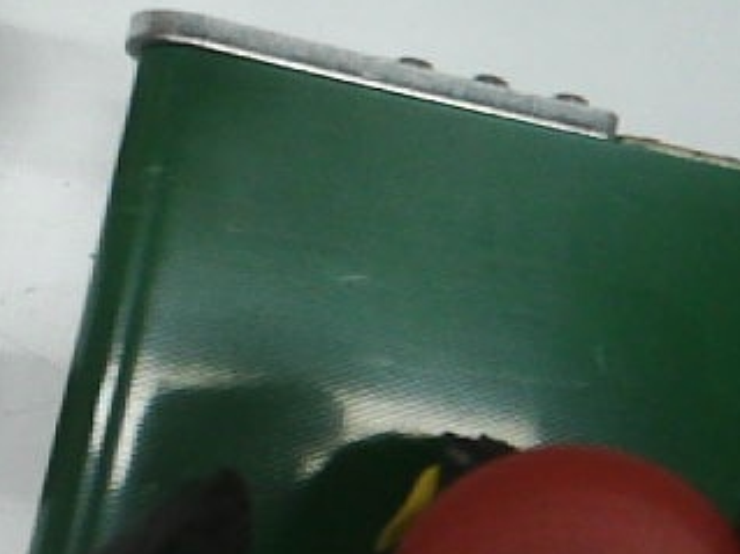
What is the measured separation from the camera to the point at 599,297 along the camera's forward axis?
0.625ft

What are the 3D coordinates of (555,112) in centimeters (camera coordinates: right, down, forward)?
(3.2, -2.8, 19.4)

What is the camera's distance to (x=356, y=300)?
0.613 ft

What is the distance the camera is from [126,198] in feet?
0.621

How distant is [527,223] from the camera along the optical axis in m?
0.191

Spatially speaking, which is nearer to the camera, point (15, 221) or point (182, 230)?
point (182, 230)

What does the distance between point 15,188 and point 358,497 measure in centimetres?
11.7

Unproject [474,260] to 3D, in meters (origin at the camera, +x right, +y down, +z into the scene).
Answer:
(0.017, -0.003, 0.189)

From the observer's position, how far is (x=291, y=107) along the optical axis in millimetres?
190

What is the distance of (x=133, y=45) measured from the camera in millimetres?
197

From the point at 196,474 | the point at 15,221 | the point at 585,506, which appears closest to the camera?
the point at 585,506

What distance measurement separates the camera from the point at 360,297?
0.187 metres

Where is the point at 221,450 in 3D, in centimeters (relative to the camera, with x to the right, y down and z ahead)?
(-2.3, 2.7, 18.1)

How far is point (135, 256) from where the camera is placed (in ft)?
0.610

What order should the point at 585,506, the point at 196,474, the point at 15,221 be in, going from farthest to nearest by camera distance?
the point at 15,221 > the point at 196,474 > the point at 585,506

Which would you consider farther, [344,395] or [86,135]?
[86,135]

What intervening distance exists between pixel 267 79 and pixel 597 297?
65 mm

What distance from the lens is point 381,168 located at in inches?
7.48

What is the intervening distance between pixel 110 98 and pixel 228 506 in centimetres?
16.7

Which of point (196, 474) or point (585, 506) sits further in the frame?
point (196, 474)

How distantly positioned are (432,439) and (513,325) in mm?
23

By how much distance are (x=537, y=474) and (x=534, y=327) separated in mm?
75

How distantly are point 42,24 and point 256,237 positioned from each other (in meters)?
0.103
